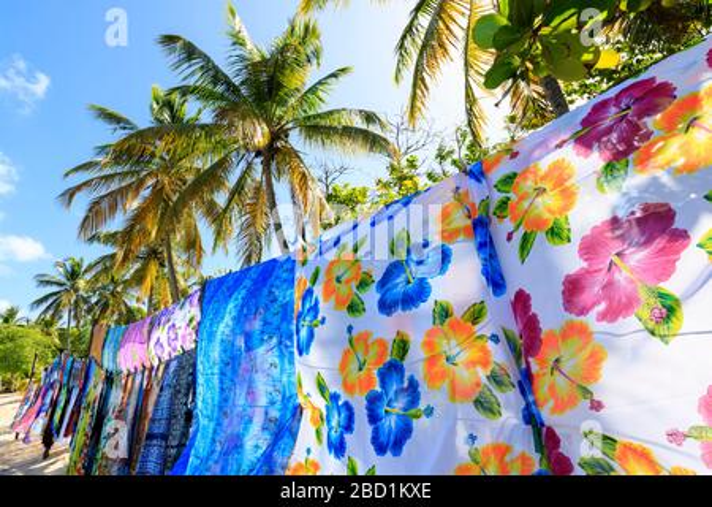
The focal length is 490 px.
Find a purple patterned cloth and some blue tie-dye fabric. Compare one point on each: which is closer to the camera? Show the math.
Purple patterned cloth: at (174, 330), depth ~ 389.7 cm
Blue tie-dye fabric: at (246, 376), depth ~ 287.1 cm
Comparison: 287.1 < 389.7
Answer: blue tie-dye fabric
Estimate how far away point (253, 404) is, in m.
2.757
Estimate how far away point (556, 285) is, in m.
1.610
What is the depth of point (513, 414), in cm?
169.1
